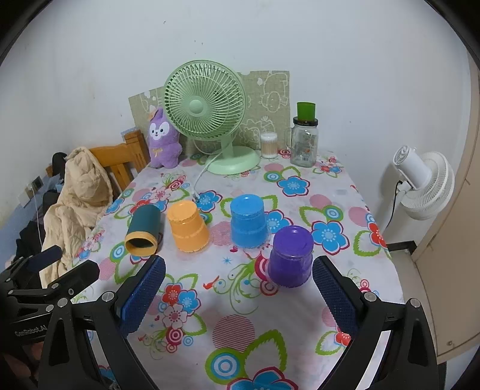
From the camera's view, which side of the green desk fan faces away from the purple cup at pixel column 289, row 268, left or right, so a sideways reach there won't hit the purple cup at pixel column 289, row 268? left
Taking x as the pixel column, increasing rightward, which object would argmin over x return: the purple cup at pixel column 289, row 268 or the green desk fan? the green desk fan
